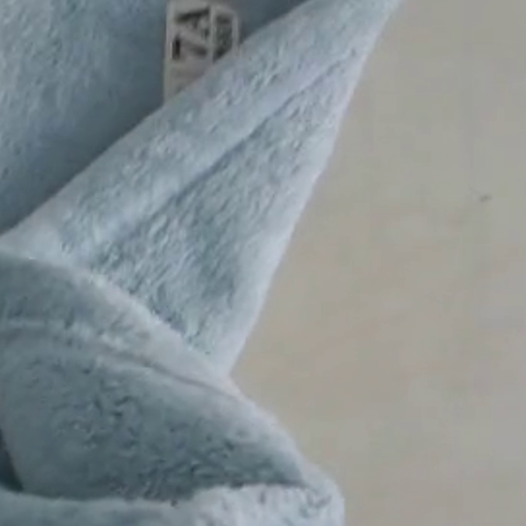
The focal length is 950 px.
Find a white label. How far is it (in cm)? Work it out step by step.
Position in the image: (200, 39)
Opposite edges: (165, 46), (234, 46)
Apparent size = 234 − 165 = 69 px
Real size ≈ 1.9 cm
Distance = focal length × real size ÷ apparent size = 950 × 1.9 ÷ 69 = 26.2 cm
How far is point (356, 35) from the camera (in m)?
0.274
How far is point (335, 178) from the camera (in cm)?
28.1
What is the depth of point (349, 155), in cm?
28.3
